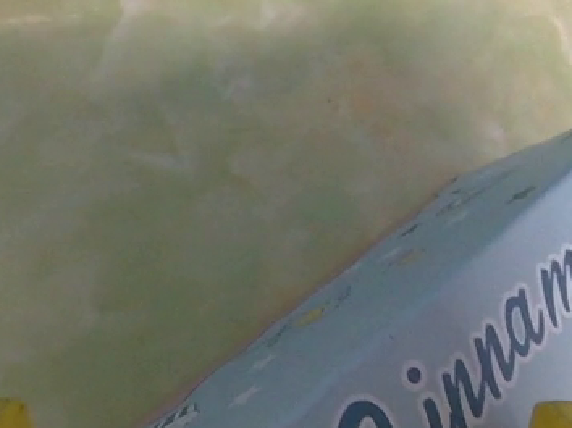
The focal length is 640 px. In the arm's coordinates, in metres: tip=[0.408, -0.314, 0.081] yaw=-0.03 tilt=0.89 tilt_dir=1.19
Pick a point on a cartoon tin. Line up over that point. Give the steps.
Cartoon tin: pixel (479, 372)
Spot straight below the gripper: (277, 391)
Gap right in the picture ≈ 0.028 m
Gap up in the picture ≈ 0.004 m
Picture right, in the arm's axes = (cos(yaw), sin(yaw)) = (cos(-0.03), sin(-0.03)) = (1.000, -0.030)
Picture up, in the arm's axes = (-sin(yaw), cos(yaw)) = (0.030, 1.000)
Move = gap right × picture right + gap up × picture up = 0.028 × (1.000, -0.030) + 0.004 × (0.030, 1.000) = (0.028, 0.003) m
New position = tip + move = (0.408, -0.314) + (0.028, 0.003) = (0.436, -0.311) m
Length of the move = √(0.028² + 0.003²) = 0.028 m
Lined up already (within 0.02 m)? 0.028 ≥ 0.02, so no
